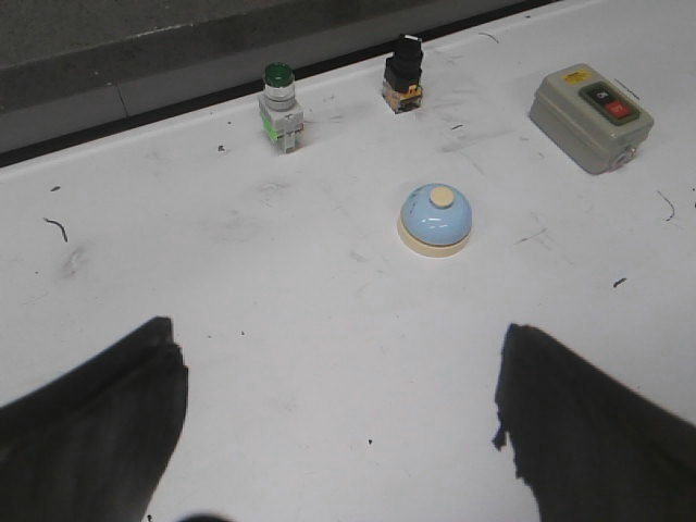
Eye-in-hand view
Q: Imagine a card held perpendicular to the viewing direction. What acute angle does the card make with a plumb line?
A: 57°
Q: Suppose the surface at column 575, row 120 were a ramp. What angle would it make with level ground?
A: 85°
